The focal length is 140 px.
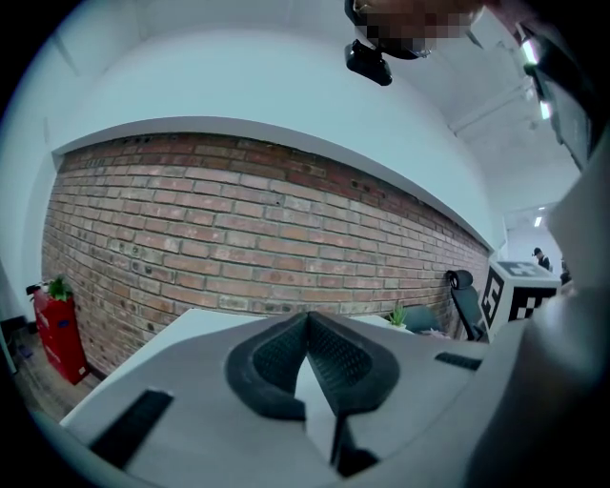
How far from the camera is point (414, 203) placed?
0.769m

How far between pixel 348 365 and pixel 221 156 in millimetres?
694

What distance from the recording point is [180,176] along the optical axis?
431 millimetres

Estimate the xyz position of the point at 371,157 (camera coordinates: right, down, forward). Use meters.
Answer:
(0.270, -0.356, 0.513)

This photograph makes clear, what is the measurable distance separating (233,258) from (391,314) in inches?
31.07

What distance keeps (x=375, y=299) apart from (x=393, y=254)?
249mm

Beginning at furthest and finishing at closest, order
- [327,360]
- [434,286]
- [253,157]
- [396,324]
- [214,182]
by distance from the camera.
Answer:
[434,286], [253,157], [214,182], [396,324], [327,360]

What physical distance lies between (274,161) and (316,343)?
624 millimetres

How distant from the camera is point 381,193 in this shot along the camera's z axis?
0.688 metres

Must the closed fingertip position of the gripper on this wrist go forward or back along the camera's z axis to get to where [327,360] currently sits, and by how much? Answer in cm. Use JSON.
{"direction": "back", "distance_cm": 3.1}

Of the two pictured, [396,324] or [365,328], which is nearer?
[365,328]

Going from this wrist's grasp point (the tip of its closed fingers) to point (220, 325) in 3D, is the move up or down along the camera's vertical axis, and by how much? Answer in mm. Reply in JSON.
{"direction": "down", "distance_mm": 191}

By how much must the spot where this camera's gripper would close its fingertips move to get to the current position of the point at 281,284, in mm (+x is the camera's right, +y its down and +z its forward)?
(-98, 98, 405)

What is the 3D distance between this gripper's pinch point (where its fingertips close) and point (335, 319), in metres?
0.020

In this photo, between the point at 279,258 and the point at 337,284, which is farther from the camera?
the point at 337,284

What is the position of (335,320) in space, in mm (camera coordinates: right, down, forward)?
(21, 54, 93)

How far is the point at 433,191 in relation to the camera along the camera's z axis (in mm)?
651

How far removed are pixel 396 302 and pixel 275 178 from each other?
2.774 ft

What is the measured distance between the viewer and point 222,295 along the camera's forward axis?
452 millimetres

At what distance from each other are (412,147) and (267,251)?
3.174ft

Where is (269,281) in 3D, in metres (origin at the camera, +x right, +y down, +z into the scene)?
(-0.133, 0.138, 0.503)

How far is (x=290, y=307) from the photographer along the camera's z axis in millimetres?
515

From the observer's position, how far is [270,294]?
500 millimetres

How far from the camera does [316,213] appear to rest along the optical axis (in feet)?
1.890

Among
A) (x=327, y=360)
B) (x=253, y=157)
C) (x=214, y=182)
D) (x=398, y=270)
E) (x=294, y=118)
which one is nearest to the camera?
(x=327, y=360)

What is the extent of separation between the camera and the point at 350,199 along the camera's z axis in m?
0.627
